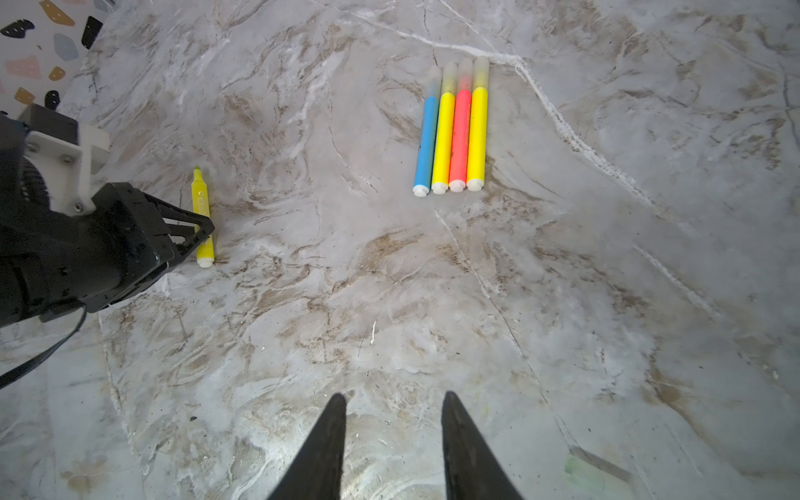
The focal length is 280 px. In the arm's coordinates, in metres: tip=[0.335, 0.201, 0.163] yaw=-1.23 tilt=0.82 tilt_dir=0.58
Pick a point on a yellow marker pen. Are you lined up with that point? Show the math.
Yellow marker pen: at (440, 179)
Going straight down, the gripper lands at: (436, 372)
Error right in the picture ≈ 0.014 m
Error up in the picture ≈ 0.155 m
Picture right, in the arm's axes = (cos(yaw), sin(yaw)) = (cos(-1.23), sin(-1.23)) = (0.334, -0.942)
Picture up, in the arm's axes = (-sin(yaw), cos(yaw)) = (0.942, 0.334)
Move = error right × picture right + error up × picture up = 0.014 × (0.334, -0.942) + 0.155 × (0.942, 0.334) = (0.151, 0.039) m
New position = tip + move = (0.335, 0.201) + (0.151, 0.039) = (0.486, 0.240) m
Length of the move = √(0.151² + 0.039²) = 0.156 m
Lined up (within 0.02 m)? 0.156 ≥ 0.02, so no
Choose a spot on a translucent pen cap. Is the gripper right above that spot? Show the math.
Translucent pen cap: at (451, 71)
Going straight down, the gripper lands at: (436, 372)
Error right in the picture ≈ 0.032 m
Error up in the picture ≈ 0.274 m
Picture right, in the arm's axes = (cos(yaw), sin(yaw)) = (cos(-1.23), sin(-1.23)) = (0.334, -0.942)
Picture up, in the arm's axes = (-sin(yaw), cos(yaw)) = (0.942, 0.334)
Move = error right × picture right + error up × picture up = 0.032 × (0.334, -0.942) + 0.274 × (0.942, 0.334) = (0.269, 0.061) m
New position = tip + move = (0.335, 0.201) + (0.269, 0.061) = (0.604, 0.262) m
Length of the move = √(0.269² + 0.061²) = 0.276 m
Lined up (within 0.02 m)? 0.276 ≥ 0.02, so no
